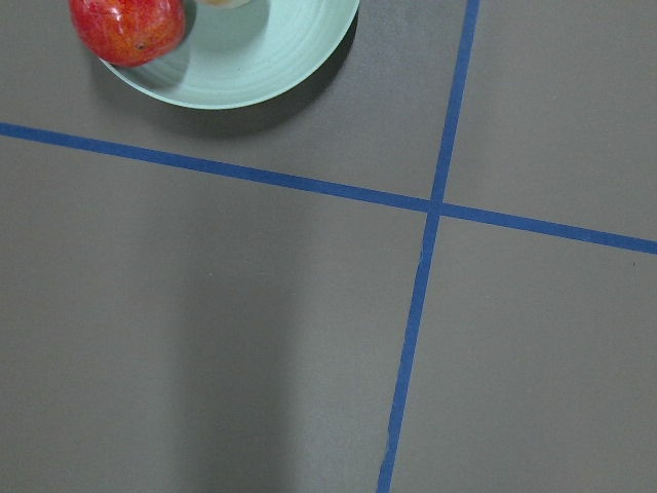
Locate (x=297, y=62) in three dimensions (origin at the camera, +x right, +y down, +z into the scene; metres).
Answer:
(-0.025, -0.143, 0.370)

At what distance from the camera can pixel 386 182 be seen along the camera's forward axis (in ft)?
1.288

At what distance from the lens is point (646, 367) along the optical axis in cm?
39.4

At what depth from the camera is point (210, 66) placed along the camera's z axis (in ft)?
1.224

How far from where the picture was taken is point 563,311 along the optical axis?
0.393m

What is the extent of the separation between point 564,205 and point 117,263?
1.224 ft

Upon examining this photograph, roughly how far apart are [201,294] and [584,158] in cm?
33.7

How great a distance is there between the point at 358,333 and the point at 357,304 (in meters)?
0.024

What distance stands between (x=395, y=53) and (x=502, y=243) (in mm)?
181

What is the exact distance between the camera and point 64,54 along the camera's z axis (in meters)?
0.389

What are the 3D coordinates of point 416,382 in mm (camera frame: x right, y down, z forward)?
(73, 114, 393)

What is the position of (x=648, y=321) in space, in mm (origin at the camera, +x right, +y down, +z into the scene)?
(267, 64, 394)

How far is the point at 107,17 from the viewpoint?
0.314m

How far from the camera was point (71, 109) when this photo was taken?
391mm

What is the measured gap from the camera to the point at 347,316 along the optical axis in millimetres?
393

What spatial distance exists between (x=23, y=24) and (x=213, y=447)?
384 millimetres

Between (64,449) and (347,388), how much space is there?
242 millimetres

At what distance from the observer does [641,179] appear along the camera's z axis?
1.288 feet
